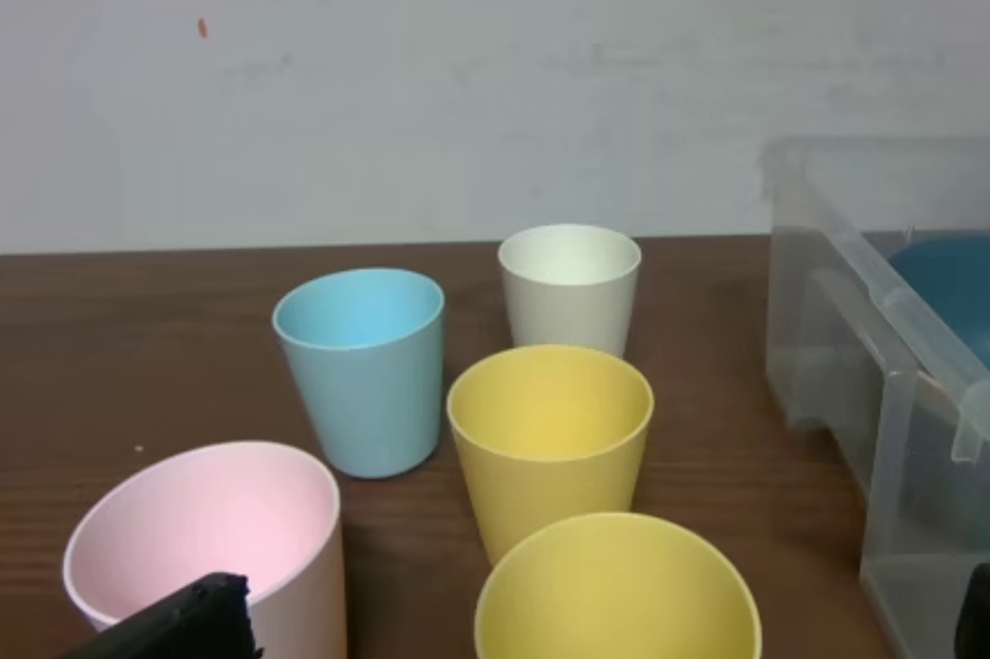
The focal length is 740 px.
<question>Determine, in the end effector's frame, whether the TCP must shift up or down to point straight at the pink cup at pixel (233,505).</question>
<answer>down</answer>
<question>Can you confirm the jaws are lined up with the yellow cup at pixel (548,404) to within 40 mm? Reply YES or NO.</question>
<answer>NO</answer>
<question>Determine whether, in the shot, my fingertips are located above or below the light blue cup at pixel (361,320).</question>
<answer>below</answer>
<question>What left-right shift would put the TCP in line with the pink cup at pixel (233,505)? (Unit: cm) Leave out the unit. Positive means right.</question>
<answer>-12.5</answer>
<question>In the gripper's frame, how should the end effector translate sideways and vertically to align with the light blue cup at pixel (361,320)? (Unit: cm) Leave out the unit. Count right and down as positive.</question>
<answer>(-11.3, 7.7)</answer>
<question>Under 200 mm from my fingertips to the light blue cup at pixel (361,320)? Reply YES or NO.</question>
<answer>NO</answer>
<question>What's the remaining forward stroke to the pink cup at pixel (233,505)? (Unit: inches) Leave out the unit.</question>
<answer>5.4</answer>
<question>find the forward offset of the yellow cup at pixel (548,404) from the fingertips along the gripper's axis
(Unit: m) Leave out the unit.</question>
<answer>0.204</answer>
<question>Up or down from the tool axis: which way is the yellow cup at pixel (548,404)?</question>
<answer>down</answer>
